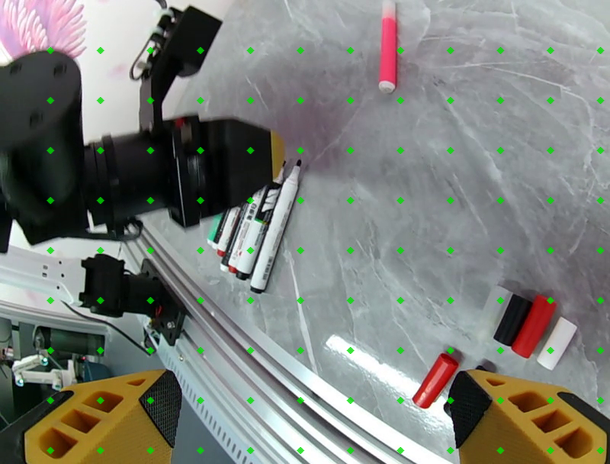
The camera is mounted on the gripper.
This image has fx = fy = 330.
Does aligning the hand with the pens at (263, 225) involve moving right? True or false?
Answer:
false
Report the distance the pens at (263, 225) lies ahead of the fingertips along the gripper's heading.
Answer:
The along-axis distance from the fingertips to the pens at (263, 225) works out to 23.8 cm.
